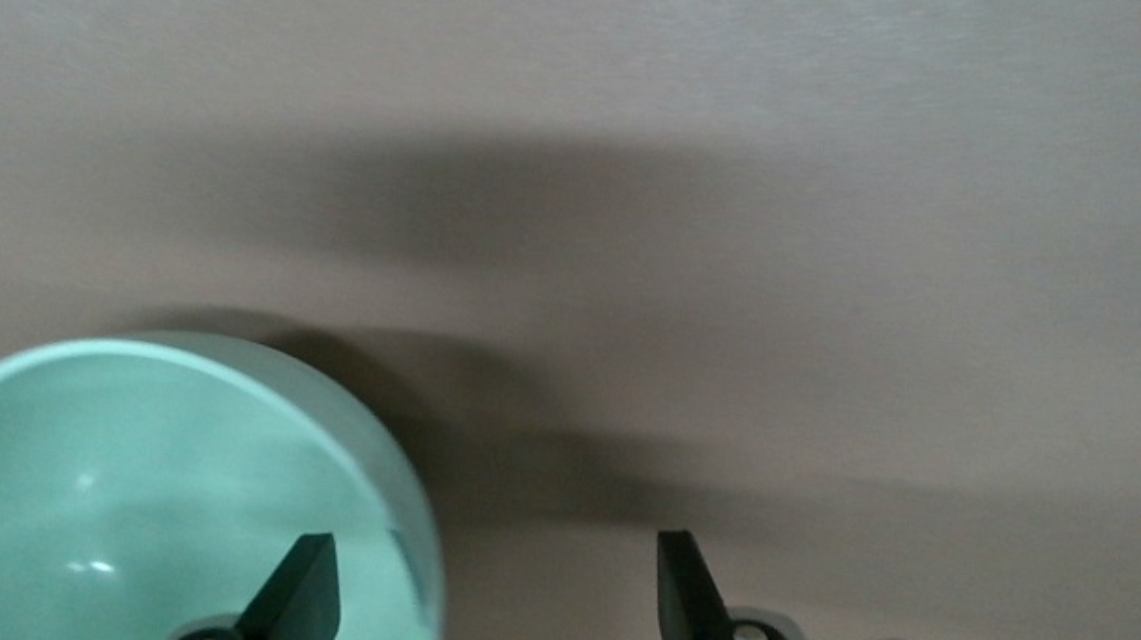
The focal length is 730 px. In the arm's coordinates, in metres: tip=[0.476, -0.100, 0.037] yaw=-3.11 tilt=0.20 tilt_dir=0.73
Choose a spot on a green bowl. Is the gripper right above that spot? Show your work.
Green bowl: pixel (132, 478)
Going straight down, the gripper lands at: (528, 471)
Error right in the picture ≈ -0.116 m
Error up in the picture ≈ -0.005 m
Picture right, in the arm's axes = (cos(yaw), sin(yaw)) = (cos(-3.11), sin(-3.11)) = (-1.000, -0.032)
Picture up, in the arm's axes = (-sin(yaw), cos(yaw)) = (0.032, -1.000)
Move = error right × picture right + error up × picture up = -0.116 × (-1.000, -0.032) + (-0.005) × (0.032, -1.000) = (0.116, 0.009) m
Goal = tip + move = (0.476, -0.100) + (0.116, 0.009) = (0.592, -0.091) m
Distance to move = √(0.116² + 0.009²) = 0.116 m
Lined up (within 0.02 m)? 0.116 ≥ 0.02, so no
